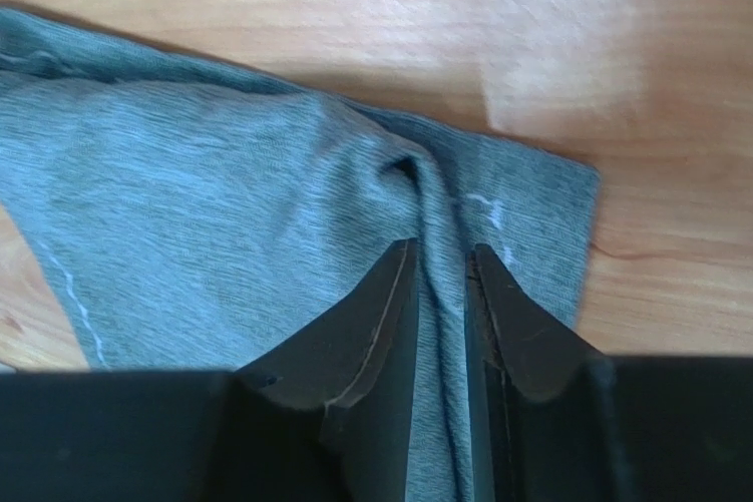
Distance from the end of the fingers to the napkin @ [200, 197], please. (in cm) Tell me briefly.

Distance from the claw tips to the napkin @ [200, 197] is estimated at 10.8 cm.

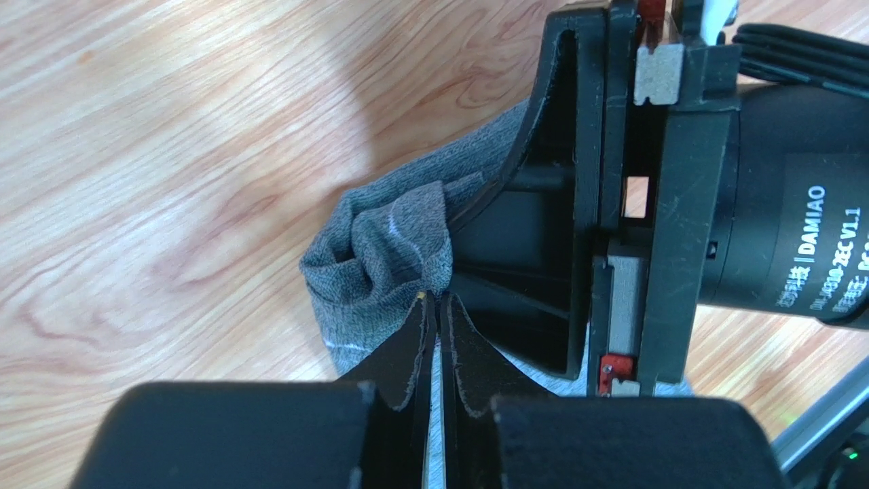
Distance from the end of the fingers to the napkin @ [379, 255], please. (in cm) Tell me briefly.

Distance from the claw tips to the napkin @ [379, 255] is estimated at 2.8 cm.

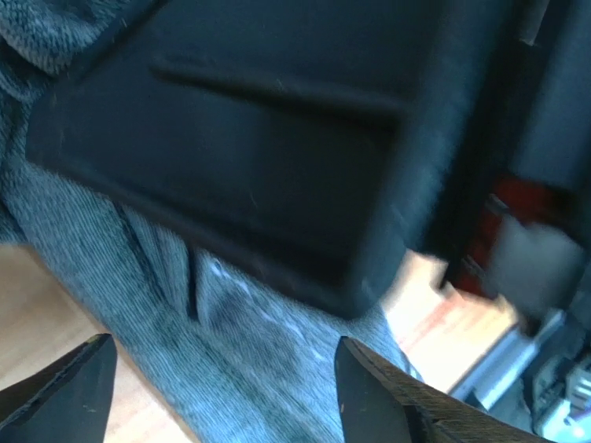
Distance from the end of the fingers to the napkin @ [237, 400], please. (in cm) Tell me briefly.

Distance from the claw tips to the napkin @ [237, 400] is estimated at 4.4 cm.

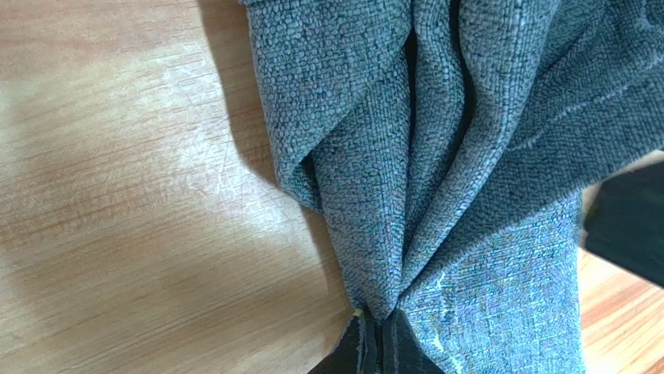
Distance from the end of the fingers to the cloth @ [464, 144], please. (in cm) Tell me briefly.

Distance from the claw tips to the cloth @ [464, 144] is estimated at 5.5 cm.

